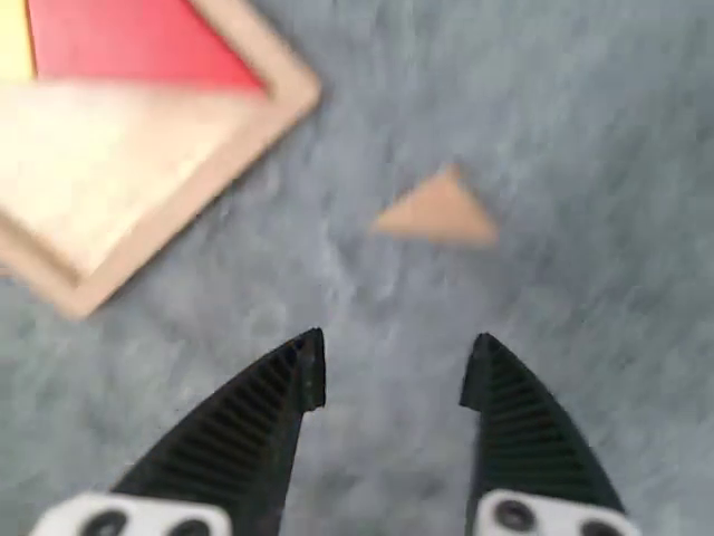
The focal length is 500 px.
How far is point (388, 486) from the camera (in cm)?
23.3
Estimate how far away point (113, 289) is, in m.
0.179
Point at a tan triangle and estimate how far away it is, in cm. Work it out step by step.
Location: (437, 211)
Opposite edges: (433, 240), (443, 166)
Size in pixels = √((443 − 433)² + (240 − 166)²) = 75 px
True size ≈ 2.7 cm
Distance = focal length × true size / size in pixels = 500 × 2.7 / 75 = 18.0 cm
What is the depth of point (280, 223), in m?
0.182
